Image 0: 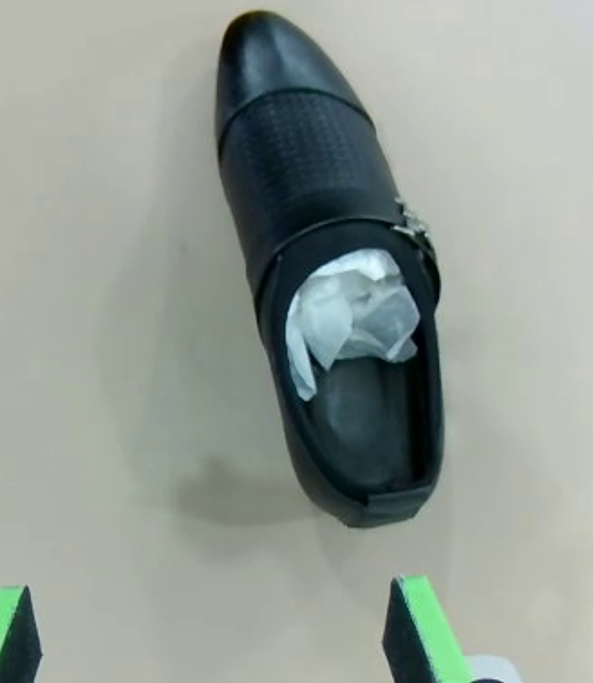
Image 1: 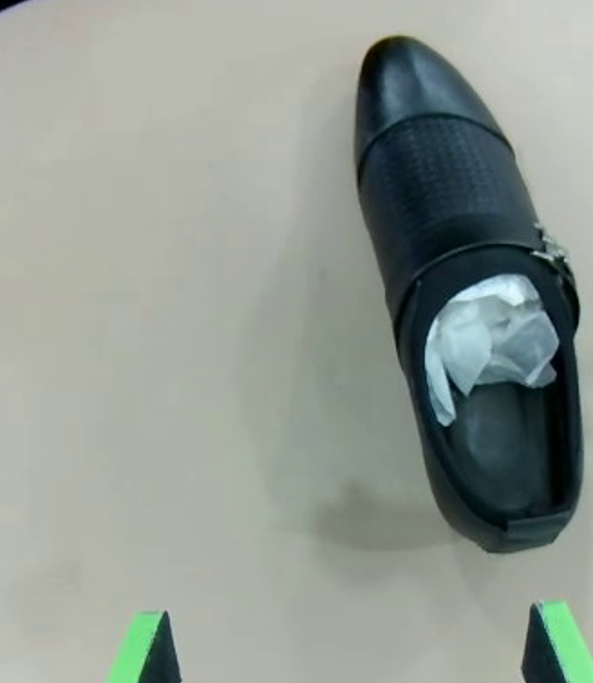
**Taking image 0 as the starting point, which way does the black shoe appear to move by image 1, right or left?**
right

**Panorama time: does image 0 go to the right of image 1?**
yes

